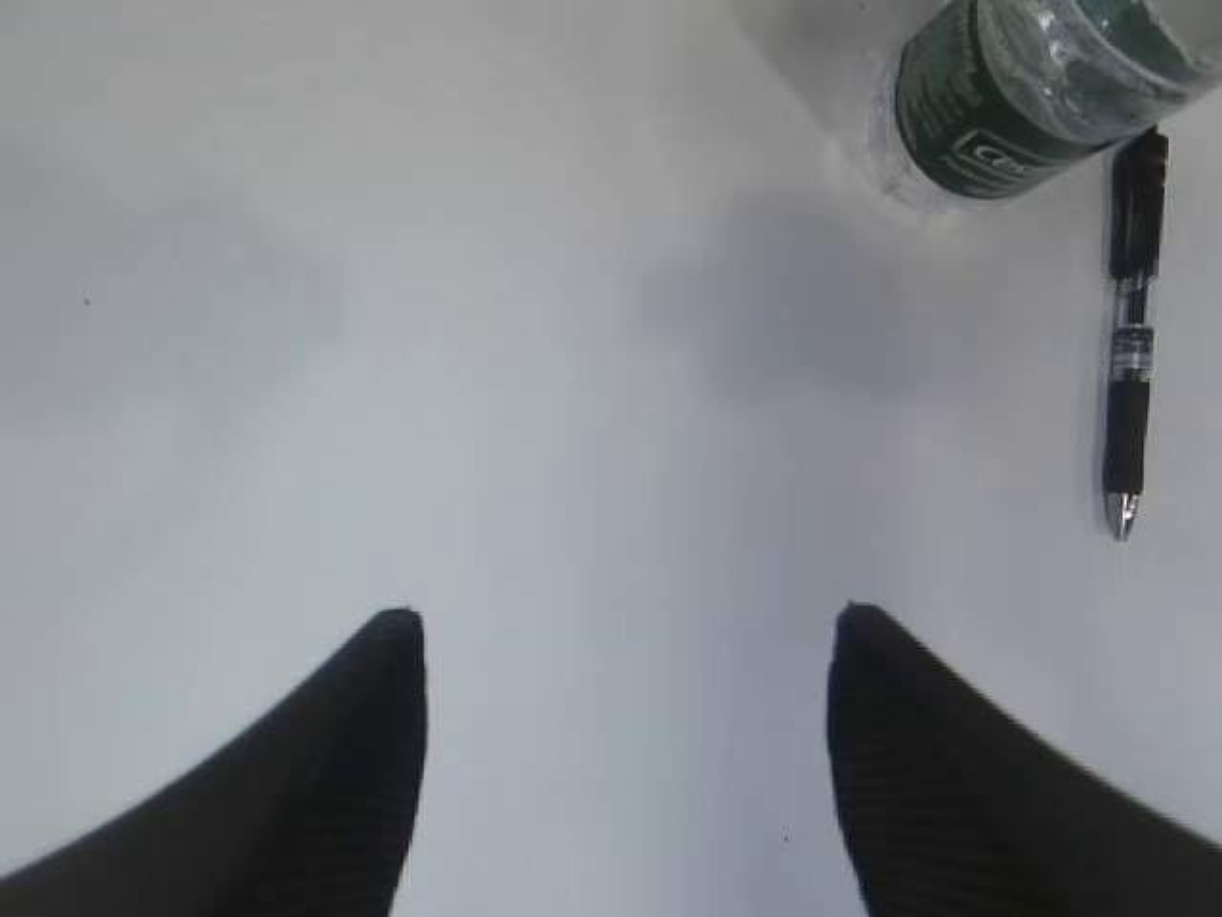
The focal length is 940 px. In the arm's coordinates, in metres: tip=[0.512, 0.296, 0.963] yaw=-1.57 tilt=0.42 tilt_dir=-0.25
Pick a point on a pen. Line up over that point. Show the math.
Pen: pixel (1138, 172)
Going straight down, the gripper lands at: (556, 545)
Error right in the image ≈ 0.198 m
Error up in the image ≈ 0.129 m
Image right, in the arm's axes = (cos(yaw), sin(yaw)) = (cos(-1.57), sin(-1.57)) = (0.001, -1.000)
Image up, in the arm's axes = (-sin(yaw), cos(yaw)) = (1.000, 0.001)
Move = error right × image right + error up × image up = 0.198 × (0.001, -1.000) + 0.129 × (1.000, 0.001) = (0.129, -0.198) m
New position = tip + move = (0.512, 0.296) + (0.129, -0.198) = (0.641, 0.098) m
Distance to move = √(0.129² + (-0.198)²) = 0.236 m
Lined up before moving (within 0.02 m)? 0.236 ≥ 0.02, so no
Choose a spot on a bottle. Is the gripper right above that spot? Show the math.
Bottle: pixel (1007, 90)
Going straight down, the gripper lands at: (556, 545)
Error right in the image ≈ 0.110 m
Error up in the image ≈ 0.124 m
Image right, in the arm's axes = (cos(yaw), sin(yaw)) = (cos(-1.57), sin(-1.57)) = (0.001, -1.000)
Image up, in the arm's axes = (-sin(yaw), cos(yaw)) = (1.000, 0.001)
Move = error right × image right + error up × image up = 0.110 × (0.001, -1.000) + 0.124 × (1.000, 0.001) = (0.124, -0.110) m
New position = tip + move = (0.512, 0.296) + (0.124, -0.110) = (0.636, 0.186) m
Distance to move = √(0.124² + (-0.110)²) = 0.166 m
Lined up (within 0.02 m)? 0.166 ≥ 0.02, so no
